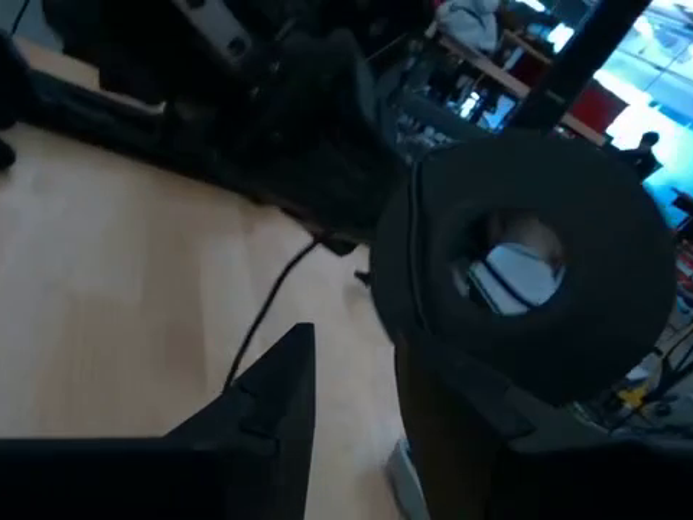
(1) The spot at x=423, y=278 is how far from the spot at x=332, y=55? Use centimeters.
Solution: 7.7 cm
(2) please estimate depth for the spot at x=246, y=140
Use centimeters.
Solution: 14.6 cm
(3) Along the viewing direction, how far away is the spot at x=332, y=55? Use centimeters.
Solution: 14.5 cm
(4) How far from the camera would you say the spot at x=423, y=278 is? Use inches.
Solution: 4.6 in
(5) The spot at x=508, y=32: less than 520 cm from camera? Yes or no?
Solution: yes
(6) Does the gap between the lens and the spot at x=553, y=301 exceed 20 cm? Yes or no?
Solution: no
